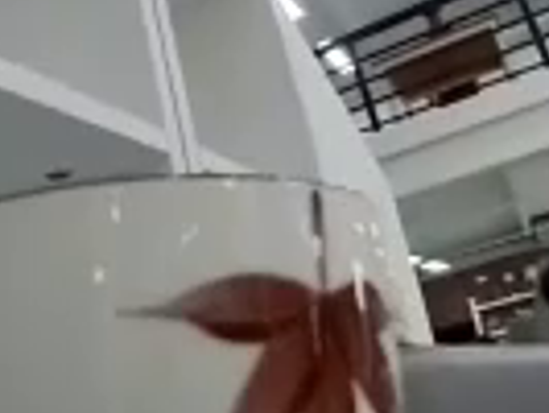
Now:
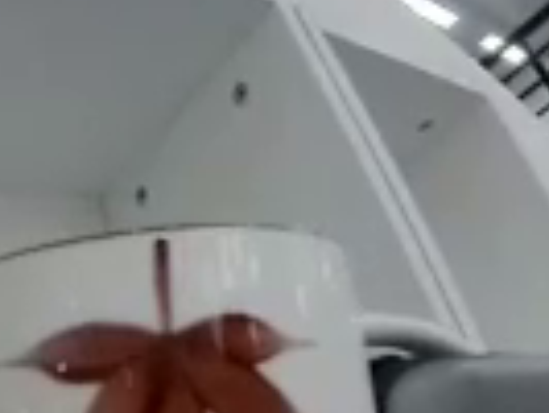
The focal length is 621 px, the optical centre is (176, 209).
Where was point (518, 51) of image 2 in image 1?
[344, 53]
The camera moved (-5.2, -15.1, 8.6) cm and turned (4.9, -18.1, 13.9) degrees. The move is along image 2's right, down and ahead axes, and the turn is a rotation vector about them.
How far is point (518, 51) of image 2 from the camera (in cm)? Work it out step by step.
Match in image 1: (344, 53)
Lens distortion: too large to triangulate
Depth by eye ~ 432.4 cm
